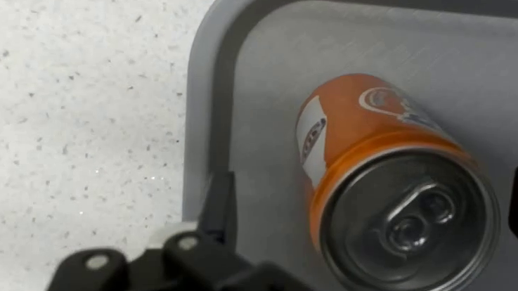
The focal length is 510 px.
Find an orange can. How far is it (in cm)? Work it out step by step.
Position in the image: (402, 203)
Opposite edges: (323, 255), (445, 132)
Apparent size = √((445 − 323)² + (255 − 132)²) = 173 px
Actual size ≈ 5.1 cm
Distance from the camera = focal length × actual size / apparent size = 510 × 5.1 / 173 = 15.0 cm
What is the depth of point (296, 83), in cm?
24.5
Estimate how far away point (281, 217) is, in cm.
26.5
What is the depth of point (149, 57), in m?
0.24
